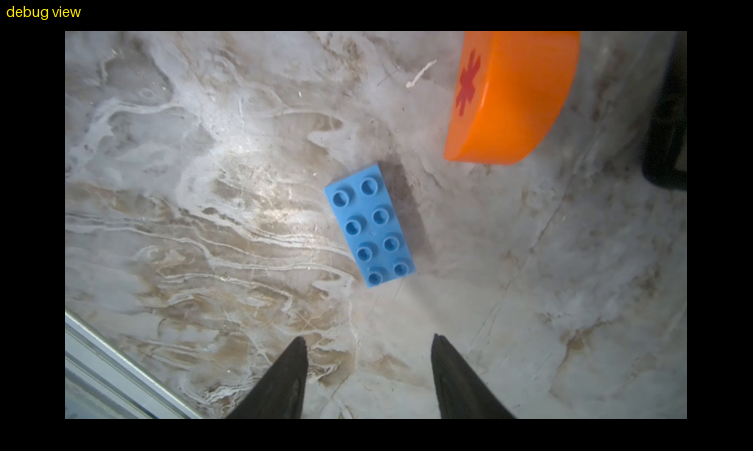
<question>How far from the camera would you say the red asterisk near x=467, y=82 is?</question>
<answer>3.9 inches.</answer>
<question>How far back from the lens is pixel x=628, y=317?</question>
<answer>Close to 6.3 inches.</answer>
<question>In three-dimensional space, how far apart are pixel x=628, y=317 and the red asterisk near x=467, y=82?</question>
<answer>I get 7.9 inches.</answer>
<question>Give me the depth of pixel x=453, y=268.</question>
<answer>Looks like 6.0 inches.</answer>
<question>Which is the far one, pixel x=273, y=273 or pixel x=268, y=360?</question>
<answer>I'd go with pixel x=268, y=360.</answer>
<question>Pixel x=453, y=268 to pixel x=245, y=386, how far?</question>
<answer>That's roughly 8.3 inches.</answer>
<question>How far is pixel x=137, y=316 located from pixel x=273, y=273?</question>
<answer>Estimated: 4.9 inches.</answer>
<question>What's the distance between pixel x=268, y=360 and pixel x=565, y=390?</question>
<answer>roughly 10.1 inches</answer>
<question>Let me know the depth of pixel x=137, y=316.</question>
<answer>Pixel x=137, y=316 sits about 6.9 inches away.</answer>
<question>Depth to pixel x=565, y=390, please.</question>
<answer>About 7.4 inches.</answer>
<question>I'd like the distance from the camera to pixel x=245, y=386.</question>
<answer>I'd estimate 7.9 inches.</answer>
